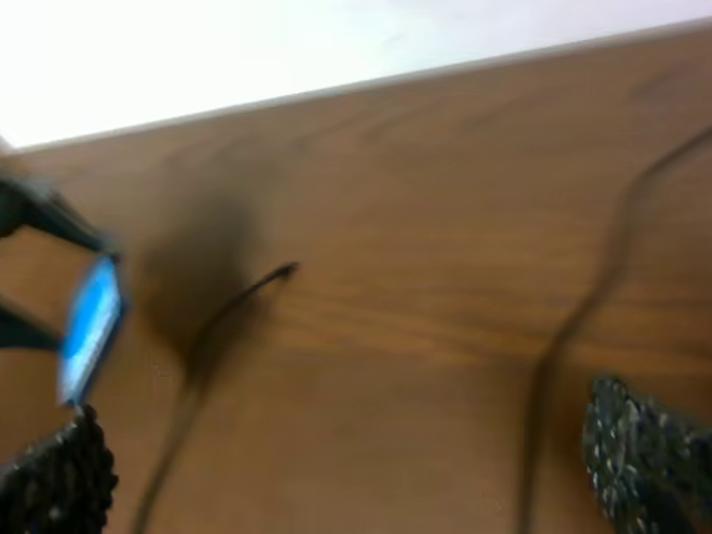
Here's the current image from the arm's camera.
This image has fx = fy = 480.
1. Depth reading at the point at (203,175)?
56.1 cm
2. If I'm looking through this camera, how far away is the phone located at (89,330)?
25.5 cm
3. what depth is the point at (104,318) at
25.8 cm
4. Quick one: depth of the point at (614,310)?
29.6 cm
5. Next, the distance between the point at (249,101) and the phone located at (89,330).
46.8 cm
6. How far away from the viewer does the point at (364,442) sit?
29.4 cm
